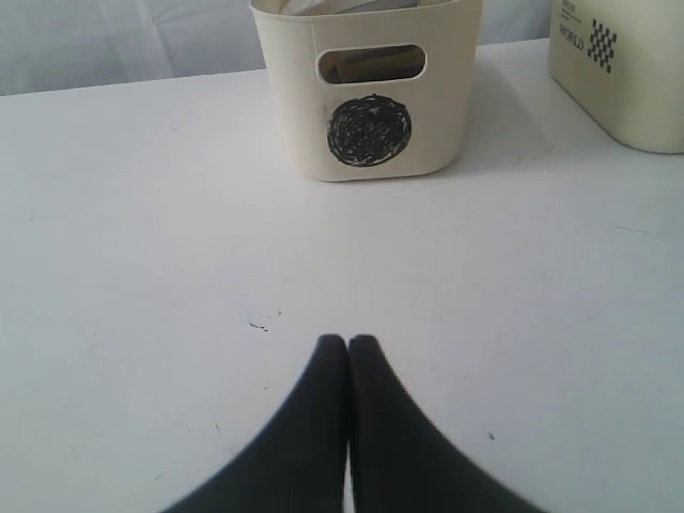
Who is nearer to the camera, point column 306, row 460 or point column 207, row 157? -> point column 306, row 460
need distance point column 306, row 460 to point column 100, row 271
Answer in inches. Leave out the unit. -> 12.9
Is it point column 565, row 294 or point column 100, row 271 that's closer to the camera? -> point column 565, row 294
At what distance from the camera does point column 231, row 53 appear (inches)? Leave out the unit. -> 27.0
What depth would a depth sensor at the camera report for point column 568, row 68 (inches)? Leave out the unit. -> 18.9
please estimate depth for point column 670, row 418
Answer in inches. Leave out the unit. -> 9.3
